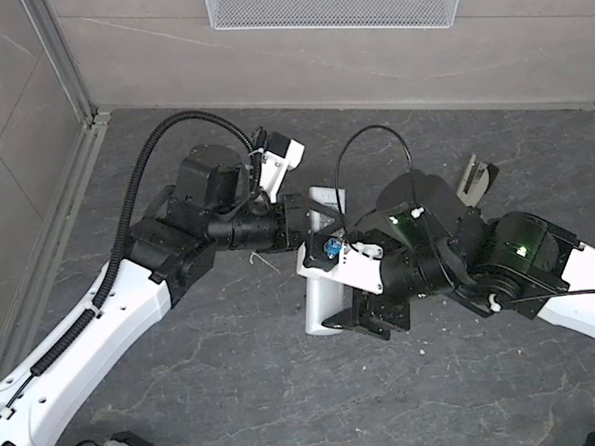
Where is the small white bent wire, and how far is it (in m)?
(251, 259), 0.988 m
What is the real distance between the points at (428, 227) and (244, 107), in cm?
80.2
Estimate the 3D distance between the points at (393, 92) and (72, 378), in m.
0.93
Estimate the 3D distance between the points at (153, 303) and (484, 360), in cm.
58.6
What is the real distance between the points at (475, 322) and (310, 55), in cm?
61.8
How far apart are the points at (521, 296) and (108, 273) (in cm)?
37.2
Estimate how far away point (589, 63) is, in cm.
118.0
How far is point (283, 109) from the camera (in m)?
1.23
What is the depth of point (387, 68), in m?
1.18
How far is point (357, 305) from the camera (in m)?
0.58
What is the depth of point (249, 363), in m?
0.87
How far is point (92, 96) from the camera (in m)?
1.25
